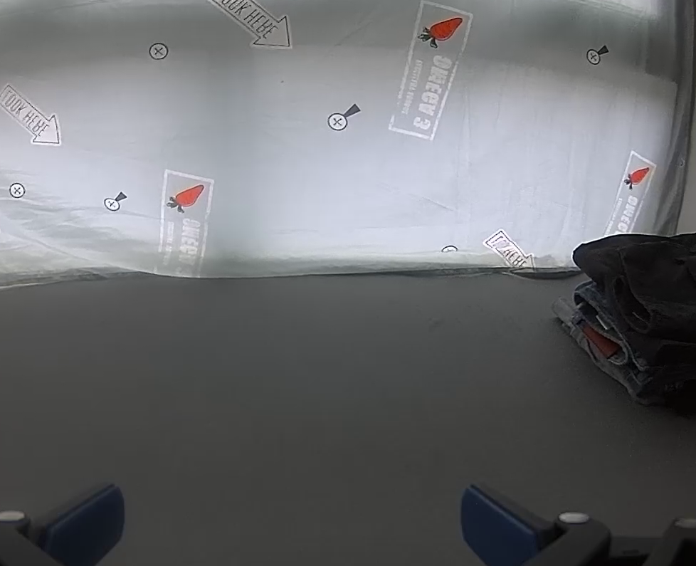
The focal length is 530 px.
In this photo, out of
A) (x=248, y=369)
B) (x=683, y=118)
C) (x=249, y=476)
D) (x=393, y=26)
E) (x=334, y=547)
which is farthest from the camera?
(x=683, y=118)

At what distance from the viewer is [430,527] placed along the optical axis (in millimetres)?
439

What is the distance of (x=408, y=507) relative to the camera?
1.511 ft

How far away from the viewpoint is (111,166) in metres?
0.82

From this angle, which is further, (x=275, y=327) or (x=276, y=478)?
(x=275, y=327)

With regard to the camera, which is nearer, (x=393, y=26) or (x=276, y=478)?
(x=276, y=478)

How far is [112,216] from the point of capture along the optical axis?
0.87m

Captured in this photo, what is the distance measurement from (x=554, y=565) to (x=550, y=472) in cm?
49.8

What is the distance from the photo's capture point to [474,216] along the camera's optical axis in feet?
3.04

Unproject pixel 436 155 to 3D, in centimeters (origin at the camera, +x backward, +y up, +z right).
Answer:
(-86.1, 21.2, 14.8)

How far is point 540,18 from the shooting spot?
2.555ft

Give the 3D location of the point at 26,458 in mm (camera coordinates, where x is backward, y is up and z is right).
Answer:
(-468, -178, -340)

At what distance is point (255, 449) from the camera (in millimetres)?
522

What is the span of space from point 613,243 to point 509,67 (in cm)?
32.7

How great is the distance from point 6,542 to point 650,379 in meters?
0.71

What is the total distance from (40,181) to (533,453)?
34.46 inches

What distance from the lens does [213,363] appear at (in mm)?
668

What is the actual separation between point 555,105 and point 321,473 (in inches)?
28.55

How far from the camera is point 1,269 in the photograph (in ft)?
2.88

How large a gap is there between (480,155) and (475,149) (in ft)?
0.05

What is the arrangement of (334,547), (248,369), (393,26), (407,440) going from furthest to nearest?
(393,26) → (248,369) → (407,440) → (334,547)

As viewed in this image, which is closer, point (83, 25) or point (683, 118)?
point (83, 25)

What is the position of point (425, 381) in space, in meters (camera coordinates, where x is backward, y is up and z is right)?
(-0.656, -0.121, 0.098)
